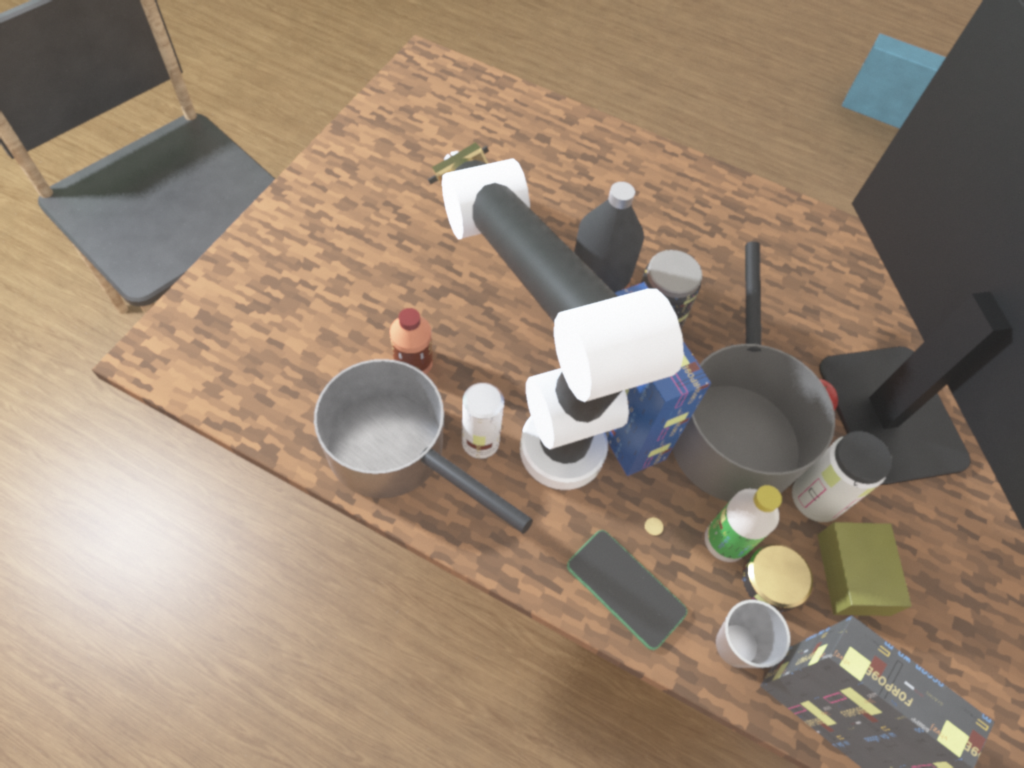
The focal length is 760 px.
Operator: How far is it from the pot at 754,412 over to the monitor at 951,266 (cm)? A rough figure will do. Leave out the unit.
Robot: 33
Operator: How far is it from the cup at 753,636 over to the point at 413,398 (cm)? A rough figure will do. Leave out the unit.
Robot: 57
Operator: How far is it from the jar at 842,476 over to the point at 331,462 (cm)? A rough figure will do. Leave out the unit.
Robot: 66
Operator: How far is it from the point at 660,367 over to the point at 770,403 (cm)? A rough figure will do. Leave out the unit.
Robot: 47
Operator: How far is it from the point at 986,681 over to the point at 648,641 (cm)? A rough figure will do. Leave out the unit.
Robot: 44
Operator: Which object has the greater depth, the jar at 842,476 or the pot at 754,412?
Robot: pot
Operator: Find the depth of the monitor at 951,266. Measure in cm. A rough figure will do. Leave out the unit.
Robot: 101
